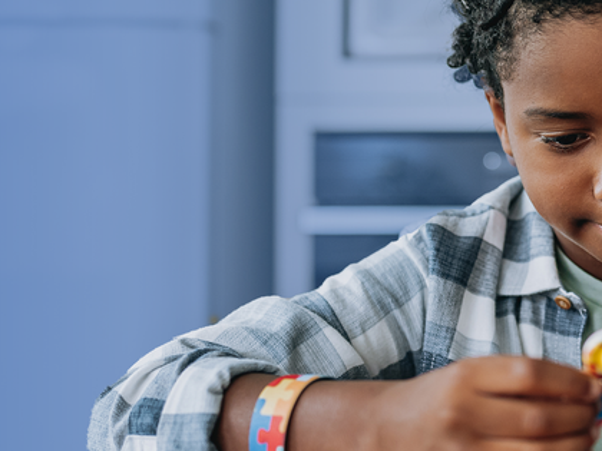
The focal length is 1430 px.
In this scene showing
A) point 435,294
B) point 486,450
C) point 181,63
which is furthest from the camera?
point 181,63

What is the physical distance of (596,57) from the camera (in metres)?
1.06

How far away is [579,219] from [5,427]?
210 centimetres

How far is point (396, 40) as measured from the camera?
122 inches

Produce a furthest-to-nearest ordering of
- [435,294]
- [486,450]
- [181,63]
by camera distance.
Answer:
1. [181,63]
2. [435,294]
3. [486,450]

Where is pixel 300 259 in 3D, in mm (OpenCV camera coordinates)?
(-2, 76, 3148)

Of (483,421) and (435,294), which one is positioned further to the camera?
(435,294)

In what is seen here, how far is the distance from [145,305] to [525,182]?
194 cm

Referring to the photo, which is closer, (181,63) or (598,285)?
(598,285)

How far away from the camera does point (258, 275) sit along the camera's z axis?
3306mm

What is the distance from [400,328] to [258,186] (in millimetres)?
2079

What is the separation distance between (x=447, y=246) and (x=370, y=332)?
12 centimetres

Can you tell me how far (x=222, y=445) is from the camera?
96cm

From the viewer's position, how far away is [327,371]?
1135mm

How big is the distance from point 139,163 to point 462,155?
702 mm

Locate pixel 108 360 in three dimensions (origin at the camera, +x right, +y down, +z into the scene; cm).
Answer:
(-40, 28, 299)

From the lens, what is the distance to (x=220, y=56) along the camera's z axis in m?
3.01

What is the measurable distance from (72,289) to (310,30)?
76cm

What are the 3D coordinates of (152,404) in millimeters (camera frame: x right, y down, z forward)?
(-105, 126, 1008)

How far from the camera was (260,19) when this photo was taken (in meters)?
3.25

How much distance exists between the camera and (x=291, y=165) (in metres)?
3.12

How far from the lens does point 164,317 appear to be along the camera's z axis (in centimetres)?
300

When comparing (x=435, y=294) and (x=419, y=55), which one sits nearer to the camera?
(x=435, y=294)
